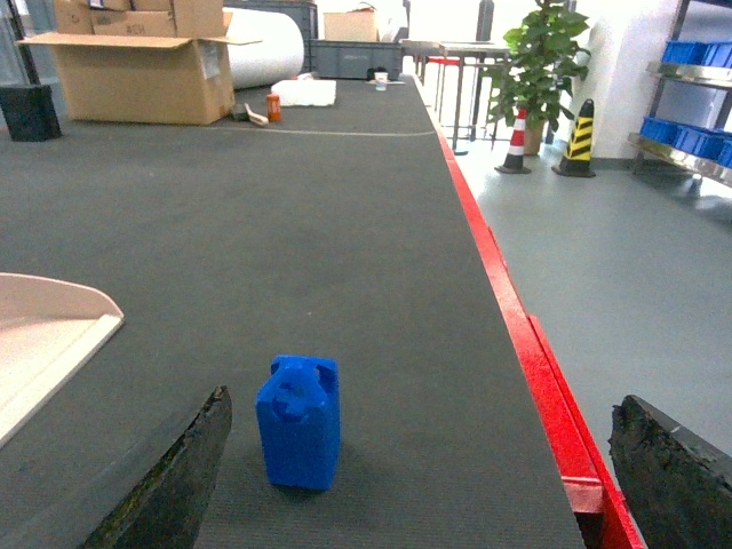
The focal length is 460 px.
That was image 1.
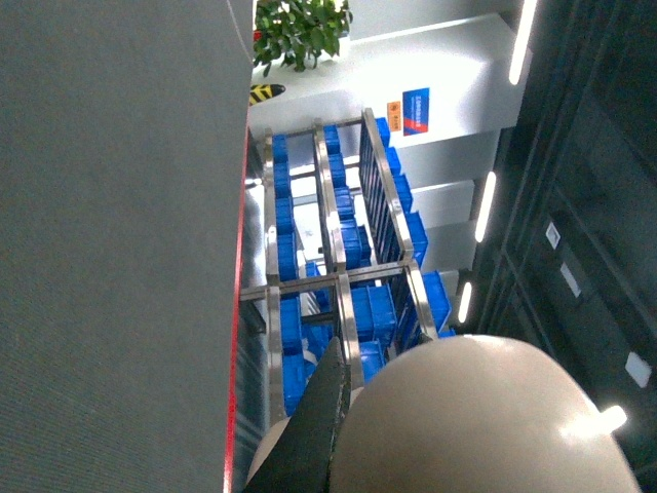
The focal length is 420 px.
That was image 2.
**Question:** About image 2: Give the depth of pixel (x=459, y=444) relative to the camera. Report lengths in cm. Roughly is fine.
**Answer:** about 7 centimeters

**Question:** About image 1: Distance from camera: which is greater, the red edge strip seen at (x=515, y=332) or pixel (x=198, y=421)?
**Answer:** the red edge strip seen at (x=515, y=332)

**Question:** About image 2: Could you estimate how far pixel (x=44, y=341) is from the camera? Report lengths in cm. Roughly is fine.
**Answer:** about 27 centimeters

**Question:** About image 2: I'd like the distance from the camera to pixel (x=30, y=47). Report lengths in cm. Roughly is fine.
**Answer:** about 30 centimeters

